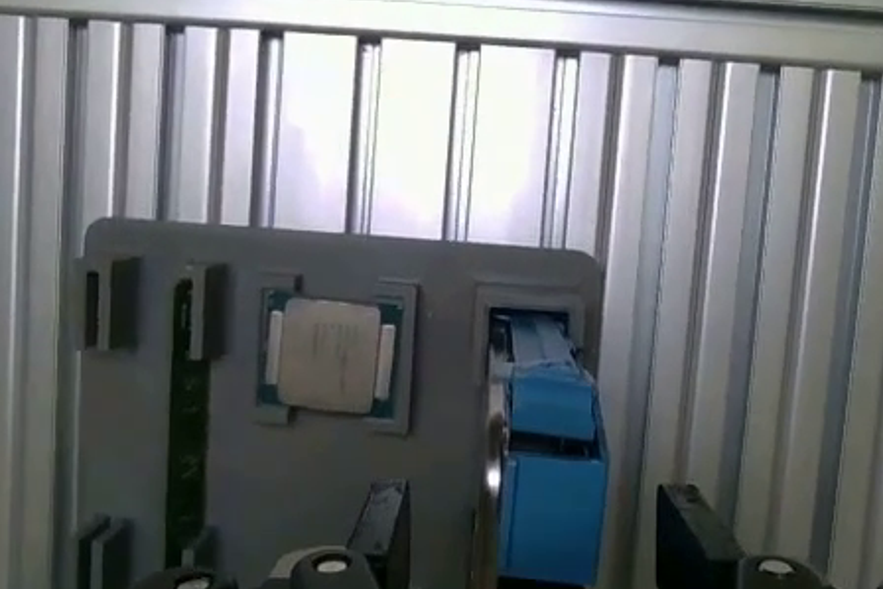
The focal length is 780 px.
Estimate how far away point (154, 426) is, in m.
0.313
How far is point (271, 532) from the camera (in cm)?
31.6
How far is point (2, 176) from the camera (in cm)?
31.5
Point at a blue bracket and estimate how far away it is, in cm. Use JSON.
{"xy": [554, 487], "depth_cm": 16.0}
